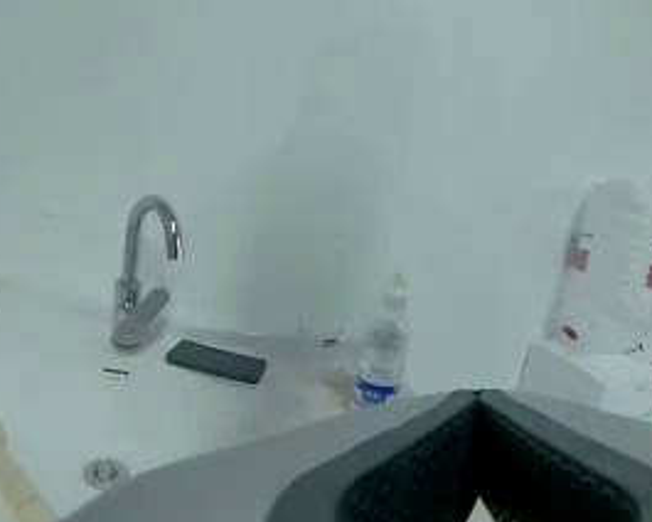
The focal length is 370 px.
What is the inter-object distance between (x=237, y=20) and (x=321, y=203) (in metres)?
0.37

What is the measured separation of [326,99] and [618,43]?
0.95m

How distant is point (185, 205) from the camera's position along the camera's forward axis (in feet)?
2.25

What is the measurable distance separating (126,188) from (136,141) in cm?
8.0

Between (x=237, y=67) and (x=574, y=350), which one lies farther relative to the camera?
(x=574, y=350)

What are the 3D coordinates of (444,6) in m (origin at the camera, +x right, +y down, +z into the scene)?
(0.220, -0.560, 0.675)

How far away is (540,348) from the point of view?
894mm

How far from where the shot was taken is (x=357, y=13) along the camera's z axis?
653 millimetres

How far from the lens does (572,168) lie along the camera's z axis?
830 millimetres

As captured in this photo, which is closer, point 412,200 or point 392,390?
point 392,390

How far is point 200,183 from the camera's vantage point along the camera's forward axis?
0.68 m

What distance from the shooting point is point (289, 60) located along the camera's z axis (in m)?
0.66

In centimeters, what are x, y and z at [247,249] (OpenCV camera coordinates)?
(-14.5, -1.9, 72.2)

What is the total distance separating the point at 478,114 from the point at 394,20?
279 millimetres

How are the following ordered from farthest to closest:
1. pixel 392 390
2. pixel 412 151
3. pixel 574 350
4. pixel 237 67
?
pixel 574 350
pixel 412 151
pixel 237 67
pixel 392 390

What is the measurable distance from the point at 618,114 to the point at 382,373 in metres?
1.05

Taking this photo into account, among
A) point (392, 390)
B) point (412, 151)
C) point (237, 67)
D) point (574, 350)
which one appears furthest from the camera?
point (574, 350)

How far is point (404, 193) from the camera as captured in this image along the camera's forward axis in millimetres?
755

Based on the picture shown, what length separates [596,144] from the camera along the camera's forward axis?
32.70 inches

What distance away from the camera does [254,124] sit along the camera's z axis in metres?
0.67

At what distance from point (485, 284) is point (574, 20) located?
2.600ft

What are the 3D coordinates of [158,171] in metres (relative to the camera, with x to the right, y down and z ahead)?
(-0.296, -0.147, 0.662)
